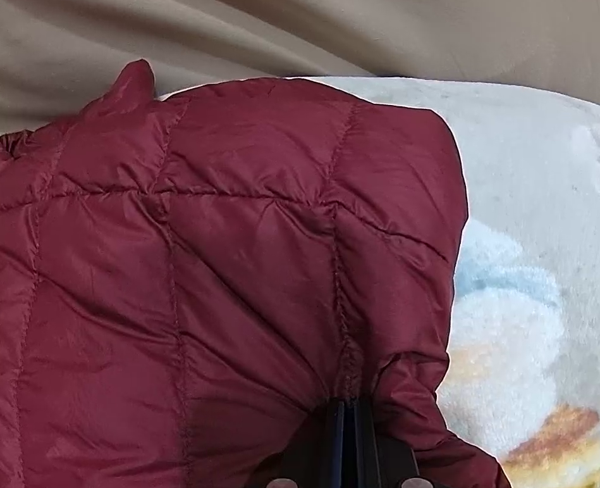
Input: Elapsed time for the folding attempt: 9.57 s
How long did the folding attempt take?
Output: 9.57 s
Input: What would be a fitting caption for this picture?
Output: A gripper reaches into a dark red quilted garment lying on a pale patterned fabric.
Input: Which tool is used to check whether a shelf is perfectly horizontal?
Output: A spirit level
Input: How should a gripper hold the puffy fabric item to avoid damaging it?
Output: Pinch a fold gently, without snagging the stitching.
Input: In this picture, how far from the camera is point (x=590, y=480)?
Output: approximately 0.088 m
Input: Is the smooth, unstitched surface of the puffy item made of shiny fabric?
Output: It's stitched into quilted sections, not smooth.
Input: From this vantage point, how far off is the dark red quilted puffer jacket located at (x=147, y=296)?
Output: approximately 0.133 m
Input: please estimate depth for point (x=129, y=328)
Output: approximately 0.130 m
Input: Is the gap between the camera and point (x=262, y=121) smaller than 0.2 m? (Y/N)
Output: Y
